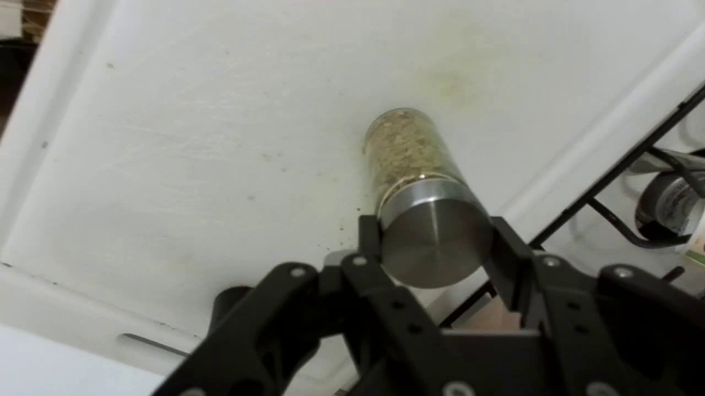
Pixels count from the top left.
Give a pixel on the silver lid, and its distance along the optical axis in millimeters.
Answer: (436, 238), 152 mm
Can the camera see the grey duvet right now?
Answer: No.
